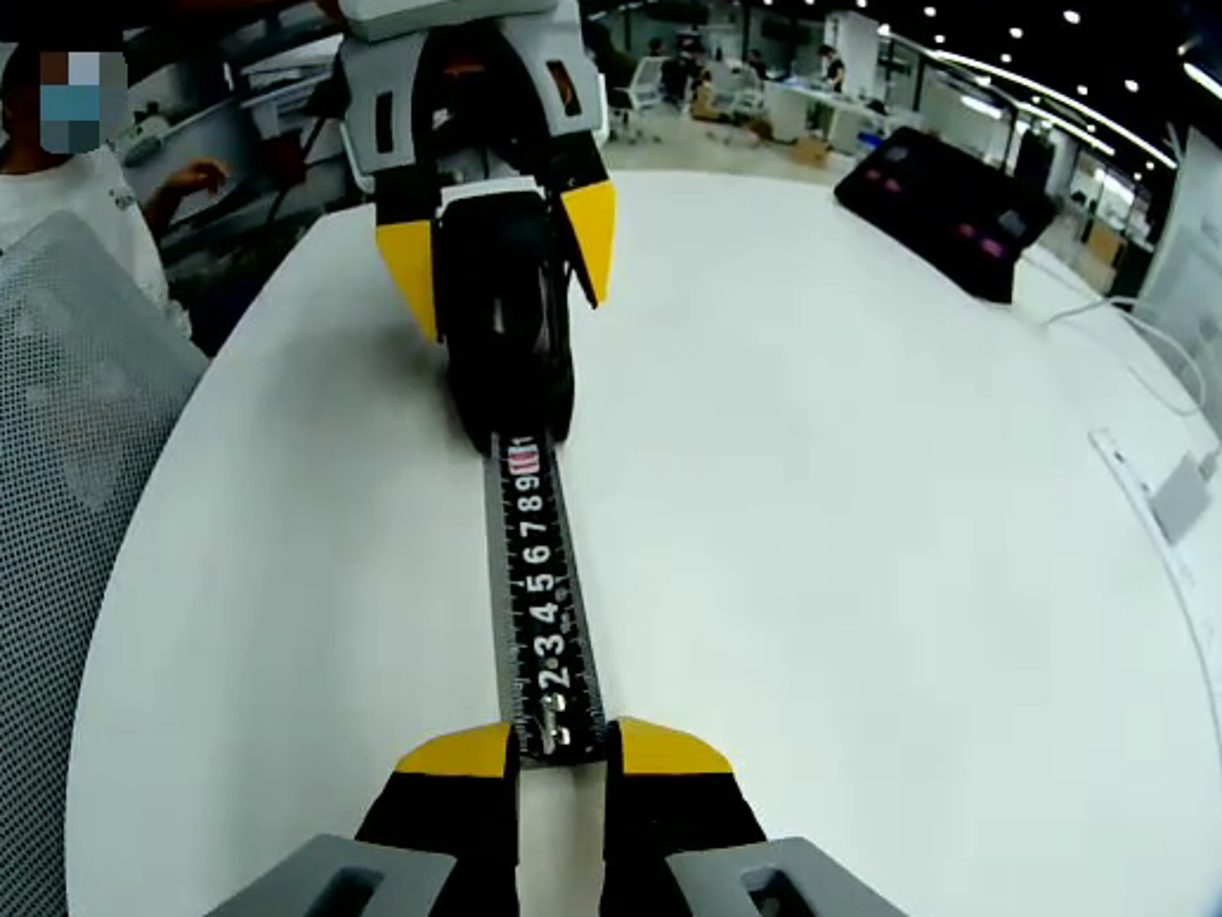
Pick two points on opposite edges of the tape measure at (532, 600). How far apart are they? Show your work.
Physical size ~ 2.6 cm
Opposite edges: (495, 607), (581, 592)
Size in the image = sqrt((581 - 495)**2 + (607 - 592)**2) = 87 px
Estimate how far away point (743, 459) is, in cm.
18.7
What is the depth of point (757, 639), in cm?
14.0
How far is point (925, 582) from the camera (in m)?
0.143
